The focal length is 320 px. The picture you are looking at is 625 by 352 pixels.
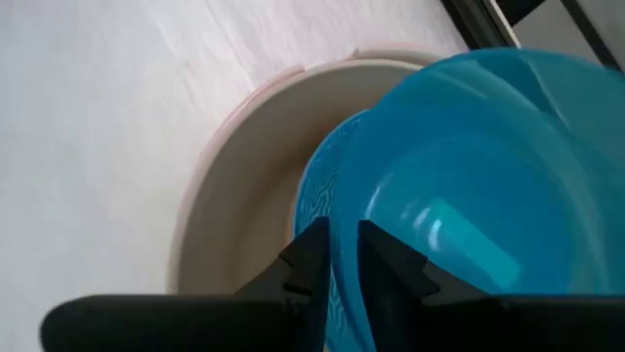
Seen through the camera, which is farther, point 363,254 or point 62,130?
point 62,130

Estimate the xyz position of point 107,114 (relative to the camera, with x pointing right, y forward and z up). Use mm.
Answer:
(-140, 214, 43)

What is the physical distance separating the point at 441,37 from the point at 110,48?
0.25m

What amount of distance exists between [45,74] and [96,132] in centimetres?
5.5

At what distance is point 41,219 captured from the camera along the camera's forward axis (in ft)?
0.64

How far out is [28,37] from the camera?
217 mm

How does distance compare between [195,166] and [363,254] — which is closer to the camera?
[363,254]

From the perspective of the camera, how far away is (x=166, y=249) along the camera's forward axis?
199 mm

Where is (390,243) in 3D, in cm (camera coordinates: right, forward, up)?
(2.0, 8.2, -1.7)

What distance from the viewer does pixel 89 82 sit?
0.22m

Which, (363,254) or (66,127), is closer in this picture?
(363,254)

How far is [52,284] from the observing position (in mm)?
187

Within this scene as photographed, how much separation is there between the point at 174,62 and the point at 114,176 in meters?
0.09

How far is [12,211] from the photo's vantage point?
0.638ft

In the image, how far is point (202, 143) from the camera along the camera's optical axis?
0.713 ft

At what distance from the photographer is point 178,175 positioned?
0.21 metres

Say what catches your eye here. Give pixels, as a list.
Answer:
- grey-beige bowl [256,160]
- teal-cyan bowl [488,167]

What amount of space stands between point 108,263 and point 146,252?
0.075 feet
